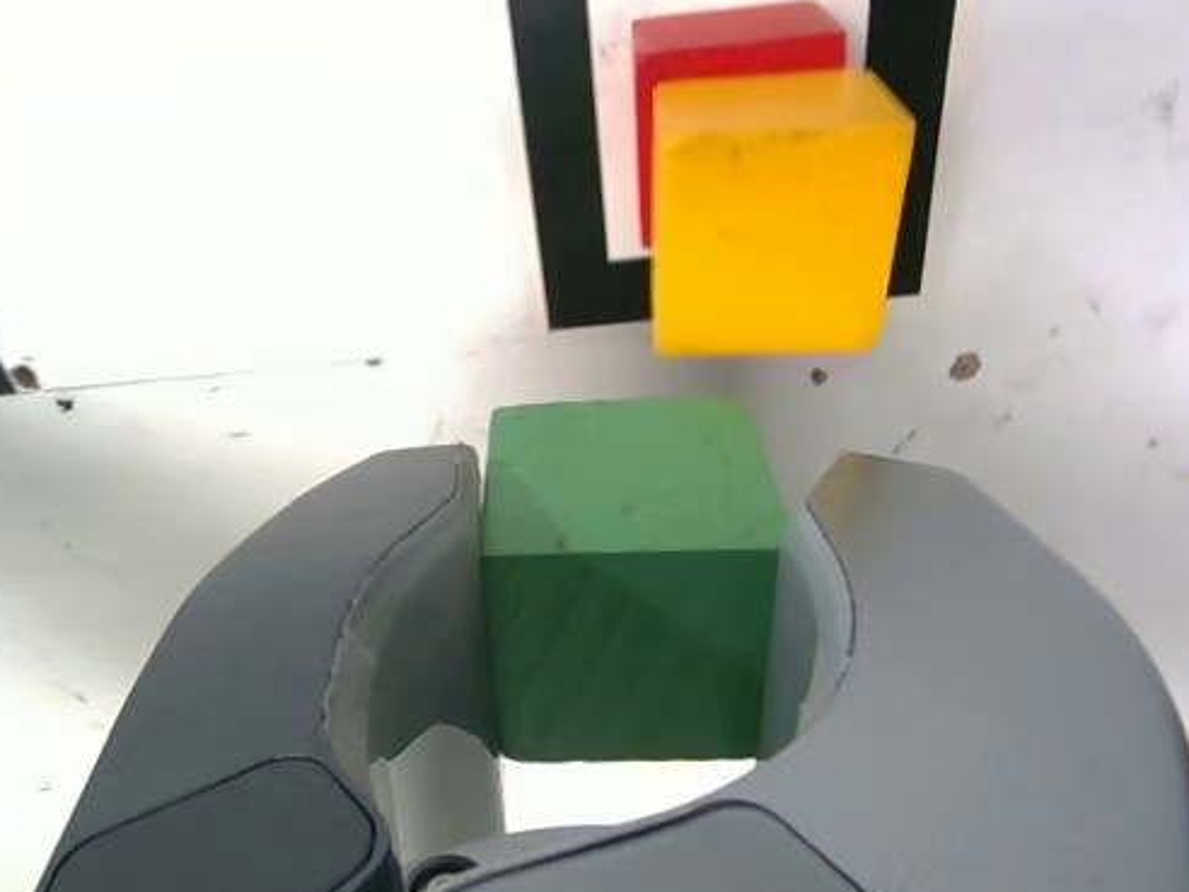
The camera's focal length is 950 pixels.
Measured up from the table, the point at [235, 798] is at 20.2 cm.
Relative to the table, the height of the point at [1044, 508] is 0.0 cm.
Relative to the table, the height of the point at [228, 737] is 19.6 cm.
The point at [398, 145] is 0.0 cm above the table.
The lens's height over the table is 24.5 cm.
